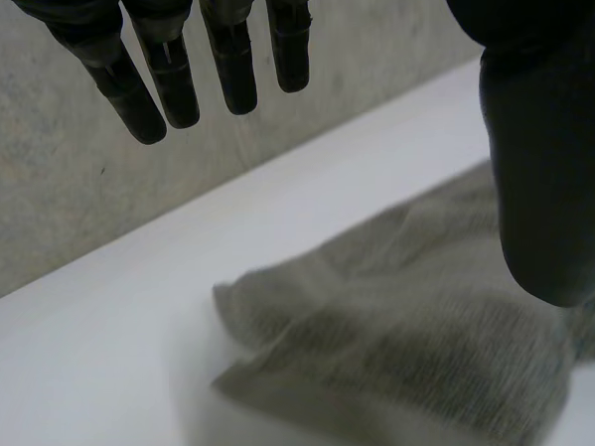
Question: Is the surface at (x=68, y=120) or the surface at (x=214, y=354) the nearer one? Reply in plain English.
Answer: The surface at (x=214, y=354), by the look of it.

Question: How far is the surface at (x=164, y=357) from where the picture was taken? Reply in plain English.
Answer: Close to 287 millimeters.

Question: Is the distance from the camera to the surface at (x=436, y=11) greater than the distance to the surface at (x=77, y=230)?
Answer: Yep

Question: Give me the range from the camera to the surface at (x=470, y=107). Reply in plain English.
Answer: About 607 millimeters.

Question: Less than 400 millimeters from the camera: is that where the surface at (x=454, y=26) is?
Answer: Nope

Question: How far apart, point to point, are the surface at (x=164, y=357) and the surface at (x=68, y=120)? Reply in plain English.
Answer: Close to 408 millimeters.

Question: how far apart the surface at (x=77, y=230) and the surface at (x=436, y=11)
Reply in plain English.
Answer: Just about 759 millimeters.

